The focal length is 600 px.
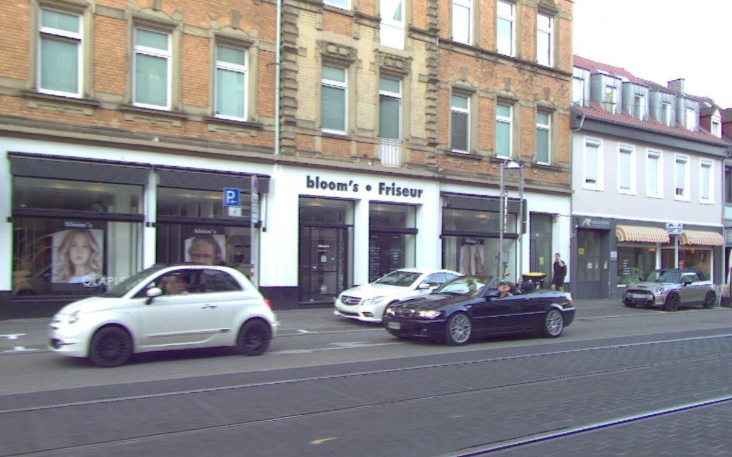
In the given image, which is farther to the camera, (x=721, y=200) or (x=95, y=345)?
(x=721, y=200)

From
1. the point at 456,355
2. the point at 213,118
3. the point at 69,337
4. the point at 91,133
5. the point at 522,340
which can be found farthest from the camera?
the point at 213,118

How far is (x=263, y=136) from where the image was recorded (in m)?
17.4

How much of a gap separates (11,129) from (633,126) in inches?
990

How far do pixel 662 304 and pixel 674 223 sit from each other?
29.3 feet

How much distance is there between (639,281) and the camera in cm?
2222

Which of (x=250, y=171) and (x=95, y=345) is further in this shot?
(x=250, y=171)

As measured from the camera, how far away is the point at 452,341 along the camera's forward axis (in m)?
11.0

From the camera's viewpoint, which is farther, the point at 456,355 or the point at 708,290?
the point at 708,290

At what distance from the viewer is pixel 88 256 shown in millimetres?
14846

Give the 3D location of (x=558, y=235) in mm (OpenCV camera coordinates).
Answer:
(7841, 301, 25256)

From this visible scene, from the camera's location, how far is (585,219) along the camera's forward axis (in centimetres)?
2615

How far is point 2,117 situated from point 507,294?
11937 millimetres

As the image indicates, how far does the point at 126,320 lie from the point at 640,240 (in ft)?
85.2

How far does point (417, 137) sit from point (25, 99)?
39.3 feet

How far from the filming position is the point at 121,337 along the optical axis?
8.46m

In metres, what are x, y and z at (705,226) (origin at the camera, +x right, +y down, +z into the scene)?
(17.23, -0.07, 32.09)

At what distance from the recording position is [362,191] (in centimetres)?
1915

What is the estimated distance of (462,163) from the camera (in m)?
22.1

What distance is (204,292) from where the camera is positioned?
30.2 ft

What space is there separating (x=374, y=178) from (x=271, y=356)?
35.8ft

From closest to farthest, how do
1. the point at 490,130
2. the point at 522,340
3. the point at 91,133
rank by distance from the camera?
the point at 522,340 → the point at 91,133 → the point at 490,130

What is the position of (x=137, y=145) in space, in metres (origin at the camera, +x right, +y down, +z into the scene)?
(-5.97, -2.07, 15.17)
